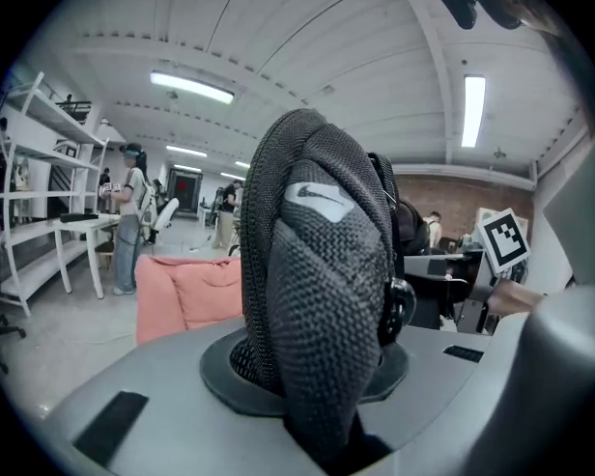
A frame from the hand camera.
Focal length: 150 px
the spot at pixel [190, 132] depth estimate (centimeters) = 294
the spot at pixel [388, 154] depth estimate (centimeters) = 278
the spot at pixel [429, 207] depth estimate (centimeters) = 237
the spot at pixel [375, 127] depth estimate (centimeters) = 205
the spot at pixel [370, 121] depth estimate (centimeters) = 191
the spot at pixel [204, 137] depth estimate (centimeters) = 327
